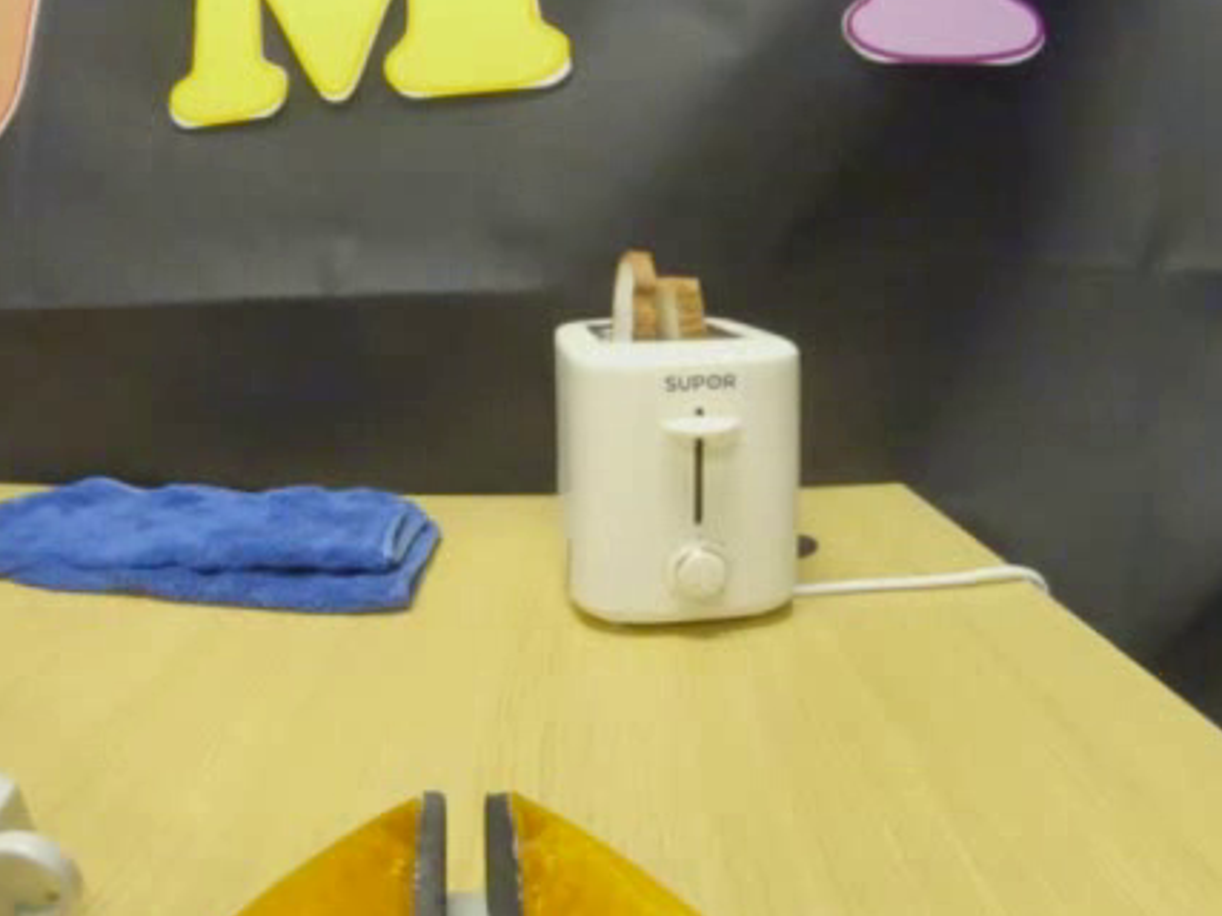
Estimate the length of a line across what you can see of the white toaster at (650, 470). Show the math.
Physical size ≈ 12.7 cm
Edges: (559, 470), (797, 470)
Apparent size = 797 - 559 = 238 px
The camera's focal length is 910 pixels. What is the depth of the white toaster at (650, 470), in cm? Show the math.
Distance = focal length × physical size / apparent size = 910 × 12.7 / 238 = 48.6 cm
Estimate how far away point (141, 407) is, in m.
0.785
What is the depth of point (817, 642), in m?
0.438
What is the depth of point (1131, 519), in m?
0.593
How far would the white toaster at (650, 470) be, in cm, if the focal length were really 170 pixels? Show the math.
Distance = focal length × physical size / apparent size = 170 × 12.7 / 238 = 9.1 cm
